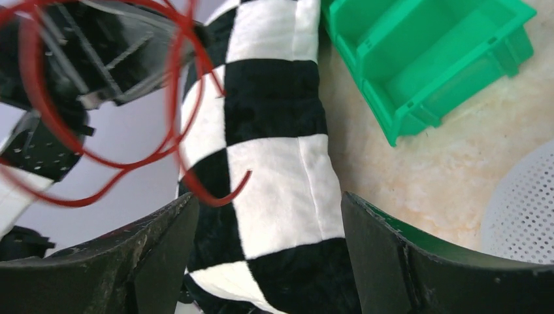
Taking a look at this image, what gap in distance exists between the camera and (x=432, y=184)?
1.133ft

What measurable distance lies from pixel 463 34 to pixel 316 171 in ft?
0.84

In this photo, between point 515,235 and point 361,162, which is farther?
point 361,162

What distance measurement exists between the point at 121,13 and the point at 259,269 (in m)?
0.28

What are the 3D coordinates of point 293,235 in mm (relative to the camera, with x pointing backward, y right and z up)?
(-332, 19, -90)

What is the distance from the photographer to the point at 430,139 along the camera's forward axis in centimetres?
36.1

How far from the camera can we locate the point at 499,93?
31.4 centimetres

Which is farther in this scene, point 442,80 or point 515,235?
point 442,80

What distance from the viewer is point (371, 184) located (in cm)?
41.1

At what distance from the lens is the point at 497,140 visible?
0.30 meters

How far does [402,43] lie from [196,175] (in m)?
0.34

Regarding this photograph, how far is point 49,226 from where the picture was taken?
0.68m

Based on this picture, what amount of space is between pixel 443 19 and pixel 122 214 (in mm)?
834

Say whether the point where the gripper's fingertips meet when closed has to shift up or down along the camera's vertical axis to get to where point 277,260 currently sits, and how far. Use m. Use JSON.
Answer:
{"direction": "down", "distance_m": 0.097}

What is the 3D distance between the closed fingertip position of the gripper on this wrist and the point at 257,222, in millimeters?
207

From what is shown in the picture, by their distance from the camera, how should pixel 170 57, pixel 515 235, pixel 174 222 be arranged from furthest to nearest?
pixel 515 235
pixel 170 57
pixel 174 222

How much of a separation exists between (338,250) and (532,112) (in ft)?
0.82

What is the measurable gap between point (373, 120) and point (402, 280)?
0.39m

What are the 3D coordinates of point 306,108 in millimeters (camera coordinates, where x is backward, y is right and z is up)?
(-412, 42, 74)

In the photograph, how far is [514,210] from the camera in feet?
0.75

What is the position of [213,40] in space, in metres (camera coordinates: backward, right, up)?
(-0.502, -0.113, 0.212)

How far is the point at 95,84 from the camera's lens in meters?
0.20

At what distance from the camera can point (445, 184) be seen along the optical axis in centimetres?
33.4

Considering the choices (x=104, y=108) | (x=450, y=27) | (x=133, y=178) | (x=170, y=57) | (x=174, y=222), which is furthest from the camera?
(x=133, y=178)

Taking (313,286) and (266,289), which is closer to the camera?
(313,286)

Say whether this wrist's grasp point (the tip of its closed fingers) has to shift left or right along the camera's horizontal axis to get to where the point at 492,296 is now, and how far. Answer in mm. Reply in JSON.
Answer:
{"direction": "right", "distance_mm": 42}

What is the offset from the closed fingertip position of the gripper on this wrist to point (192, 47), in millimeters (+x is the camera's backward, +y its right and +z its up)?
(-19, -47, 87)
